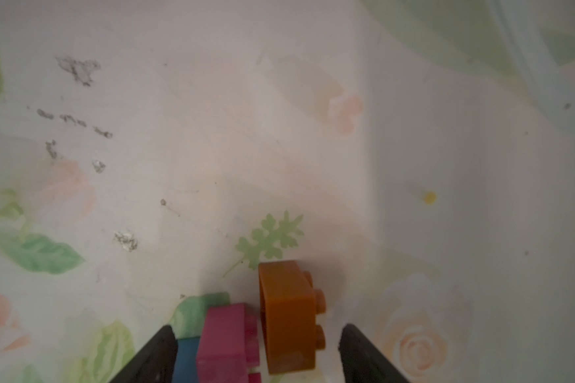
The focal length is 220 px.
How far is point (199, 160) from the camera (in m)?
0.107
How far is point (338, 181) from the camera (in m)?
0.113
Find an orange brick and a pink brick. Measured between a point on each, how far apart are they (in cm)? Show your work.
Orange brick: pixel (293, 304), depth ≈ 8.8 cm
Pink brick: pixel (229, 346), depth ≈ 9.3 cm
Difference across the image ≈ 3.2 cm
Depth difference = 9.3 - 8.8 = 0.5 cm
Total distance = sqrt(difference across the image^2 + depth difference^2) = sqrt(3.2^2 + 0.5^2) = 3.2 cm
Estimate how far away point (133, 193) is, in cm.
10.8
